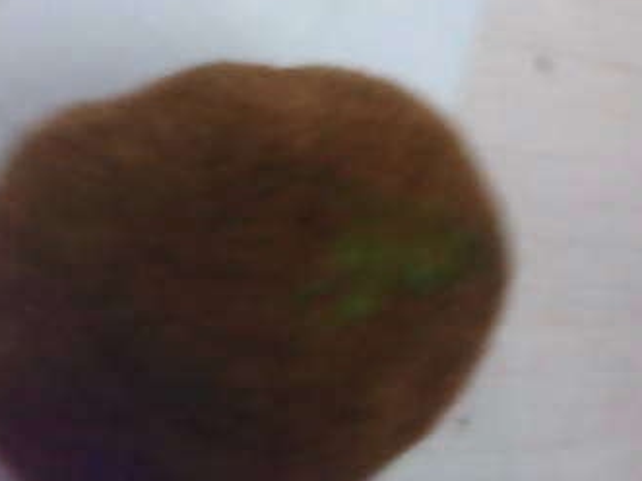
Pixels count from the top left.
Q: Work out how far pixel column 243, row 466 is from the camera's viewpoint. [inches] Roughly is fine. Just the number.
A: 5
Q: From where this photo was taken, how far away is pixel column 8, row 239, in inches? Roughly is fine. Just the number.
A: 5
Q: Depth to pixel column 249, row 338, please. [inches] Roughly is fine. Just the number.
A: 5
